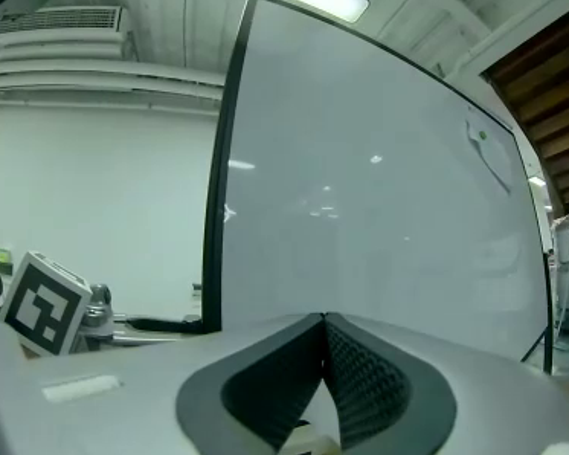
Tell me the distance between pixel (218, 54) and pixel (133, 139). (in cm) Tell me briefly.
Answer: Pixel (133, 139) lies at a distance from pixel (218, 54) of about 103.1cm.
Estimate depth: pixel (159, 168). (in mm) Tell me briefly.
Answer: Pixel (159, 168) has a depth from the camera of 1830mm.
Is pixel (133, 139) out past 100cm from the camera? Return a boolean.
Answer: true
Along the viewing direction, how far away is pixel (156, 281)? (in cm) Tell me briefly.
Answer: The z-distance from the camera to pixel (156, 281) is 168.9cm.
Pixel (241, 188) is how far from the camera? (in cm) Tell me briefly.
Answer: The distance from the camera to pixel (241, 188) is 29.7cm.
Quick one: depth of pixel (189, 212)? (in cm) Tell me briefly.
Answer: From where the picture was taken, pixel (189, 212) is about 184.9cm away.
